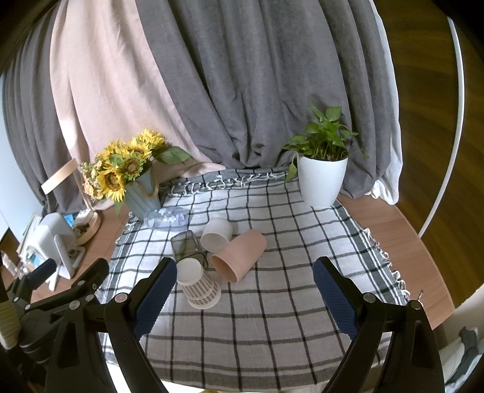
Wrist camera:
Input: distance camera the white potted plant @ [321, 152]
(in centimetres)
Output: 44.5 cm
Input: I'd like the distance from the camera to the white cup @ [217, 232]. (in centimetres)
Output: 39.1 cm
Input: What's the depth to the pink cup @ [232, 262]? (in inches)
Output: 12.8 in
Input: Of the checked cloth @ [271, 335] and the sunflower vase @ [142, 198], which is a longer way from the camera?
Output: the sunflower vase
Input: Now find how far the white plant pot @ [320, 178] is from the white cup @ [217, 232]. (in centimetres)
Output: 28.0 cm
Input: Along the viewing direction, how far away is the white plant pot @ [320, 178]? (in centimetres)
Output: 43.4 cm
